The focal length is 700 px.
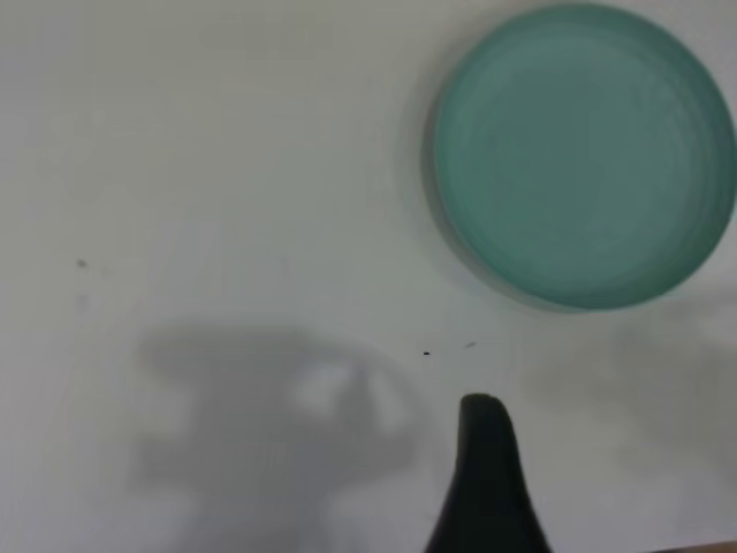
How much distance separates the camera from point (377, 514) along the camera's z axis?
1.412 ft

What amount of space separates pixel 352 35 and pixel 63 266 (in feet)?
0.764

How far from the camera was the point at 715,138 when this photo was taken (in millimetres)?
489

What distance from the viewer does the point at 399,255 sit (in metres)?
0.451

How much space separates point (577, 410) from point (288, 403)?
0.184 m

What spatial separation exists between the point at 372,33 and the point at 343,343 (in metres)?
0.205

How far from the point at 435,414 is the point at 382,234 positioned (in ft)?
0.390

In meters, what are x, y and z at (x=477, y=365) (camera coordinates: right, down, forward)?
(0.064, 0.052, 0.450)

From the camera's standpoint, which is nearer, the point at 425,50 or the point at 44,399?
the point at 44,399

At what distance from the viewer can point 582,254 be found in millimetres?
466

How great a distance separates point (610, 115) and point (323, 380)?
263mm

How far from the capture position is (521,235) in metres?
0.462

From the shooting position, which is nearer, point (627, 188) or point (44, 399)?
point (44, 399)

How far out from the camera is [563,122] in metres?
0.475

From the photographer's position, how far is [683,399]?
466 millimetres

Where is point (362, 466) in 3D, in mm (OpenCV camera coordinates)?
(-9, 111, 432)

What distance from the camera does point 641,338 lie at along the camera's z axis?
1.530ft

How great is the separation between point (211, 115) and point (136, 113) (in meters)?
0.045

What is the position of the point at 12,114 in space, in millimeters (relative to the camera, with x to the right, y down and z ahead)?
(-220, -103, 430)

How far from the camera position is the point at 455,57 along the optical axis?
472 millimetres
